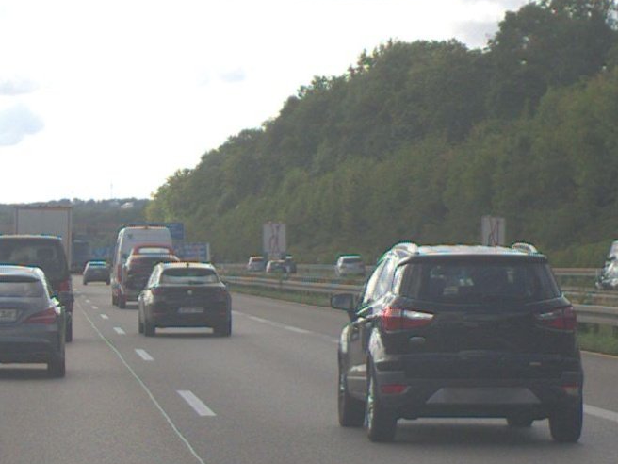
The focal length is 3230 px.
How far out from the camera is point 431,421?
2543 centimetres

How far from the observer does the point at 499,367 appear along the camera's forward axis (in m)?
25.1

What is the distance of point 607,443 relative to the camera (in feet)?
84.9

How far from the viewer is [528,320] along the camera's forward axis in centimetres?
2515

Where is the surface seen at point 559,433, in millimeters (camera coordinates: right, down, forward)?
(2124, 1700, 27683)

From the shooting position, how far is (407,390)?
2678cm

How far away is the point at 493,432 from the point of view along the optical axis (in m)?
27.7

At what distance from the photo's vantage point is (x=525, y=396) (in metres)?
25.1

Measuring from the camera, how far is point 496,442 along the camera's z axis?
26069 millimetres

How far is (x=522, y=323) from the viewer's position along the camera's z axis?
82.3 ft
